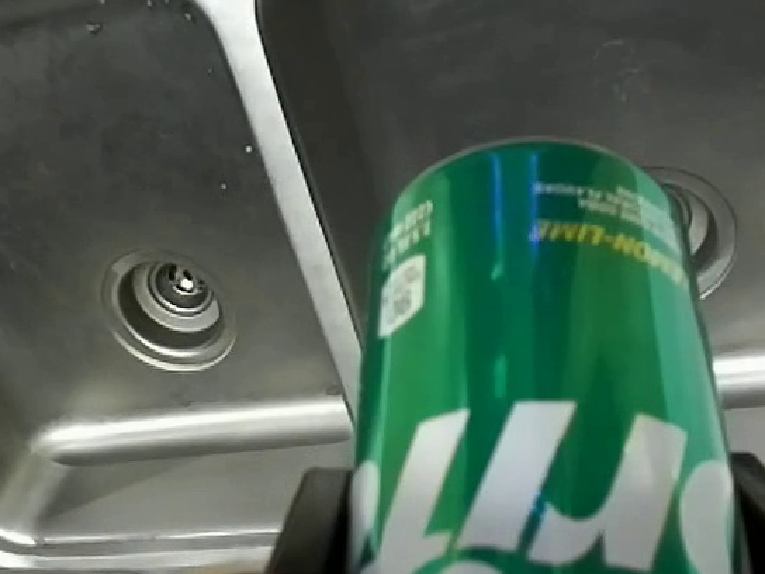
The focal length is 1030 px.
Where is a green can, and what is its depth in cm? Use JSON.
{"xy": [547, 543], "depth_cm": 11.7}
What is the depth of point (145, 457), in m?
0.884
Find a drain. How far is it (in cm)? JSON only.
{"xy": [710, 237], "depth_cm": 67.8}
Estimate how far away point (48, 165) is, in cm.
75.7
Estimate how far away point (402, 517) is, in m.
0.129
